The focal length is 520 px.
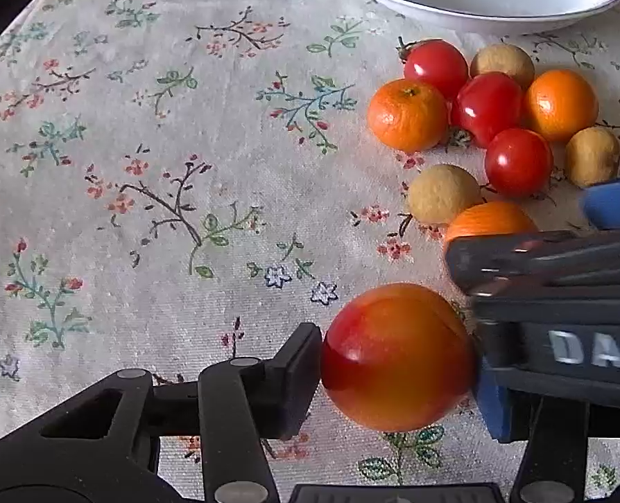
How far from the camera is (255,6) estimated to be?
0.956 feet

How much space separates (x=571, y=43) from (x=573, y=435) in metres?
0.254

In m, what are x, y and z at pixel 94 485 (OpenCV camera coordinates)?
(-0.032, 0.033, 0.064)

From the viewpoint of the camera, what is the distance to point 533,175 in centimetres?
18.4

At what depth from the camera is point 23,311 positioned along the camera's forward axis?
186mm

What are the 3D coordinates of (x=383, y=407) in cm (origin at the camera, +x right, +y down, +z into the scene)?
(1.8, 3.9, 12.5)

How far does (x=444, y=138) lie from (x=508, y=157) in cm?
4.1

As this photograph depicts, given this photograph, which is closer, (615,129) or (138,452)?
(138,452)

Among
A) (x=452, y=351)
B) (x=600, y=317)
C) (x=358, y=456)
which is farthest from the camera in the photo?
(x=358, y=456)

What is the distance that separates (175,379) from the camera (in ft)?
0.561

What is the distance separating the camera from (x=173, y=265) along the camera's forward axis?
0.642 feet

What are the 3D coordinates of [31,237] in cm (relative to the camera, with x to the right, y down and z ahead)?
(-12.3, -0.4, 20.4)

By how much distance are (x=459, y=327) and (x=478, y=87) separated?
0.117 metres

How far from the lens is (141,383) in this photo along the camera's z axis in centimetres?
9.7

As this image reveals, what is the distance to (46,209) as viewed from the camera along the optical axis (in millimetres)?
212

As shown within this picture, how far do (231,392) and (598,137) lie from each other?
0.564 ft

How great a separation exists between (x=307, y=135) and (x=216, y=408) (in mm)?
160

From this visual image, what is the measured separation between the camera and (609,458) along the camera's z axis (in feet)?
0.455

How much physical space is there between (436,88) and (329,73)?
0.191ft

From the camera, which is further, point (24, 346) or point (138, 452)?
point (24, 346)

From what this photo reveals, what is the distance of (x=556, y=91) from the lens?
0.635ft

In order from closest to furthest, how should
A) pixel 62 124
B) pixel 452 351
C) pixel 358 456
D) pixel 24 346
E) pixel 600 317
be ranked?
pixel 600 317, pixel 452 351, pixel 358 456, pixel 24 346, pixel 62 124
